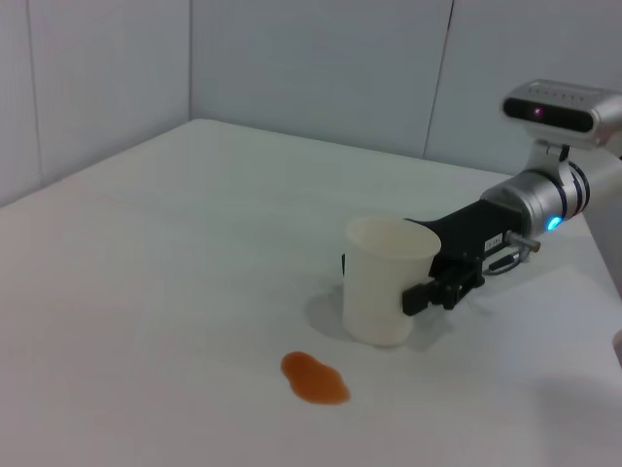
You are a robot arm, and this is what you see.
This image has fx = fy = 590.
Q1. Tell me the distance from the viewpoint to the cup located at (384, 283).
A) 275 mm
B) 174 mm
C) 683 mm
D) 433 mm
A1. D

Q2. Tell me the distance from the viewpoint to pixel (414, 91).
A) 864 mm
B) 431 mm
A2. A

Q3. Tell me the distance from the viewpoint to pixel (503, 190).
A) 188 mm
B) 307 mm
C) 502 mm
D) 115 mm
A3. C

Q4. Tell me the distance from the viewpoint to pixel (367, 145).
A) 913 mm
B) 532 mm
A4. A

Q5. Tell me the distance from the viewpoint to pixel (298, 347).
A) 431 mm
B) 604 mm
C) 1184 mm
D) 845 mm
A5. A

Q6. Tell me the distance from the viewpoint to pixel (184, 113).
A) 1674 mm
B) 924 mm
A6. B

